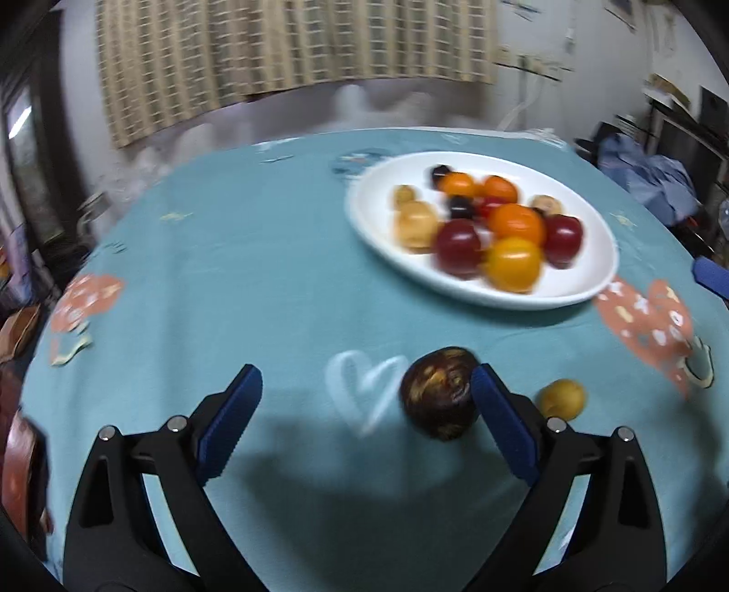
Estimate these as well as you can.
The z-distance from the camera to the white oval plate located at 592,273 is 16.8 centimetres.
In the real scene, the dark purple mangosteen located at 440,401 and the white oval plate located at 592,273 are separated by 16.9 centimetres, point to point.
The distance between the lens and the small yellow fruit located at 562,400 is 11.0 centimetres.
The depth of the point at 504,201 is 22.3 centimetres.
The distance from the camera to the dark purple mangosteen located at 440,401 is 11.4 centimetres.
The distance between the lens and the point at 204,98 is 64.1 centimetres.
